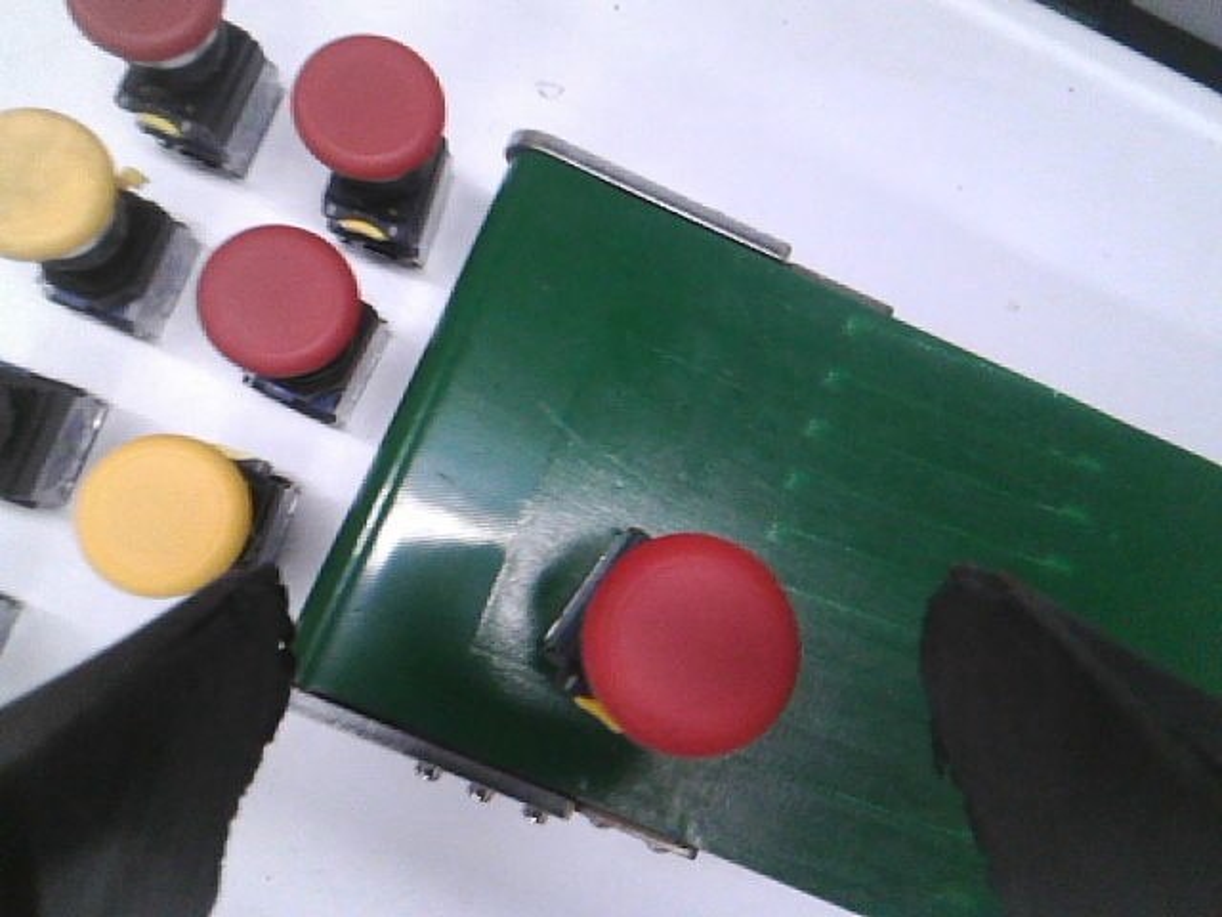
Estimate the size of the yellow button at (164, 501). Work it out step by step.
Physical span: about 3.6 cm
Opposite edges: (164, 436), (164, 595)
Span in pixels = 595 - 436 = 159 px
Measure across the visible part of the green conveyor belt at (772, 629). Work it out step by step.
Physical span: about 14.5 cm
Opposite edges: (676, 839), (911, 327)
Span in pixels = sqrt((911 - 676)^2 + (839 - 327)^2) = 563 px
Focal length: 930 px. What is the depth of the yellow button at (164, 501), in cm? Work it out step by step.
Distance from the camera = focal length * physical span / span in pixels = 930 * 3.6 / 159 = 21.1 cm
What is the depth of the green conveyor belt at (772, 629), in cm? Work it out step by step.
Distance from the camera = focal length * physical span / span in pixels = 930 * 14.5 / 563 = 24.0 cm
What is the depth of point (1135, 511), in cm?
25.6
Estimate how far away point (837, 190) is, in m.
0.332
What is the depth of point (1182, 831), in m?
0.066
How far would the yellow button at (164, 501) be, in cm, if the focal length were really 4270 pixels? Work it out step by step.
Distance from the camera = focal length * physical span / span in pixels = 4270 * 3.6 / 159 = 96.7 cm
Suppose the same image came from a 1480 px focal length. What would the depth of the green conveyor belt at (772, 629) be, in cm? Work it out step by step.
Distance from the camera = focal length * physical span / span in pixels = 1480 * 14.5 / 563 = 38.1 cm
